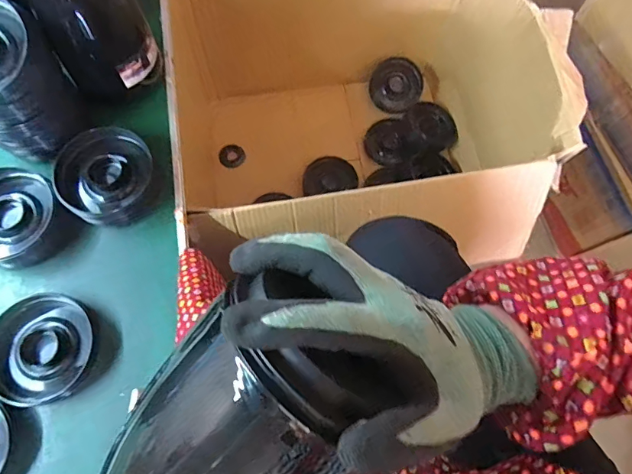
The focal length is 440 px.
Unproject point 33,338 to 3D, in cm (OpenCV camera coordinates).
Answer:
(-33.0, 11.8, 50.8)

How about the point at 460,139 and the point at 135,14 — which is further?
the point at 460,139

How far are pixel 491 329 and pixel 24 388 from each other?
513mm

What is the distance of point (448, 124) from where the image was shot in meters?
1.067

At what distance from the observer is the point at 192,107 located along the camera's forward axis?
998 millimetres

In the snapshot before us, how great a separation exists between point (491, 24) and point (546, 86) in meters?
0.218

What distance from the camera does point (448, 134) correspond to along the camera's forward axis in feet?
3.448

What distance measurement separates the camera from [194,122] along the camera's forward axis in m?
1.011

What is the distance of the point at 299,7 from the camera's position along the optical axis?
0.933m

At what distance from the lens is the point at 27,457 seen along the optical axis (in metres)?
0.487

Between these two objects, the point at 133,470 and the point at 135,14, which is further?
the point at 135,14

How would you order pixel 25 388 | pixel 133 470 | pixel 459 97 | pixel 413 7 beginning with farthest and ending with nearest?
pixel 459 97
pixel 413 7
pixel 25 388
pixel 133 470

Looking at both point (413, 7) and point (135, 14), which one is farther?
point (413, 7)

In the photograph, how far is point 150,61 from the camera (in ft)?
1.989

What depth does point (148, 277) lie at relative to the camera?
57.0 centimetres

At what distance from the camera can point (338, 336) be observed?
193 millimetres

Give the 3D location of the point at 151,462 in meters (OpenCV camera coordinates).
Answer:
(-0.107, 0.146, 0.284)

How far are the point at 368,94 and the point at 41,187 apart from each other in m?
0.771

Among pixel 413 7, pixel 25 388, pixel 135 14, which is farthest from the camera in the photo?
pixel 413 7

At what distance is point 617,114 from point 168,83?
1028mm

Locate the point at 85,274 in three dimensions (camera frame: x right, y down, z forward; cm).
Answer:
(-30.2, 4.8, 56.9)

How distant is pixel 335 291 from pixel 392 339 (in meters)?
0.041

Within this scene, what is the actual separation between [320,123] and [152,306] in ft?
2.295
